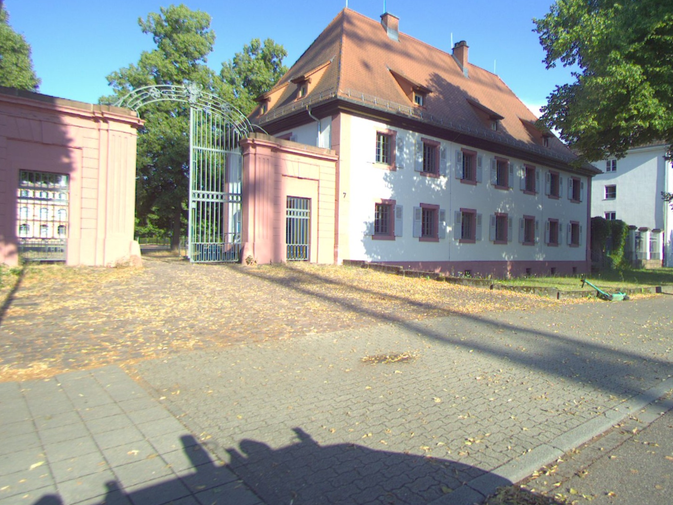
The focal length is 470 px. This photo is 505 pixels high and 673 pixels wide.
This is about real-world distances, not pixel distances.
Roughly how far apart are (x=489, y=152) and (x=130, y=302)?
69.5ft

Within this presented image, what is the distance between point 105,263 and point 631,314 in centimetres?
1355

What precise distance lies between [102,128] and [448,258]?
626 inches

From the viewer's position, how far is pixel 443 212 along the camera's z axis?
22.7 m

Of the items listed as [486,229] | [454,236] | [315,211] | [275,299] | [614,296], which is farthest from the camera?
[486,229]

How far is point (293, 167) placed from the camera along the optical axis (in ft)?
58.3

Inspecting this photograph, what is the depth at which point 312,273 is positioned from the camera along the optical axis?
1480 cm

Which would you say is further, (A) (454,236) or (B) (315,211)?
(A) (454,236)

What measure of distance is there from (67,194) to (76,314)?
7310 millimetres

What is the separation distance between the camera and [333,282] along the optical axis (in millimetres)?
13143

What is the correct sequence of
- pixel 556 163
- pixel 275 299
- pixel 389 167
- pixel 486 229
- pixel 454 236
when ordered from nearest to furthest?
pixel 275 299, pixel 389 167, pixel 454 236, pixel 486 229, pixel 556 163

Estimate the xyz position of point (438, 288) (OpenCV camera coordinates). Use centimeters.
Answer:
(287, 98, 1318)

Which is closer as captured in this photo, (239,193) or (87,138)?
(87,138)

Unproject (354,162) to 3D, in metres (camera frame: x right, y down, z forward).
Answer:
(0.76, -3.53, 19.24)

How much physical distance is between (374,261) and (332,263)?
2.48 meters

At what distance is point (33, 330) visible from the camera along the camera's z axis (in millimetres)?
6560

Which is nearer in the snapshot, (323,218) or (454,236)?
(323,218)

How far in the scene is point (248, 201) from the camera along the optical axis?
1661cm

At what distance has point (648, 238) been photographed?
1597 inches

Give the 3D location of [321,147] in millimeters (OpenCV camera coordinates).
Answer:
(-565, -4002, 18548)

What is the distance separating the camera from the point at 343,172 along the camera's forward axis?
18887mm

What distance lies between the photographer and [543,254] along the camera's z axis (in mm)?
28894

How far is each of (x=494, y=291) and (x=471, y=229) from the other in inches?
475
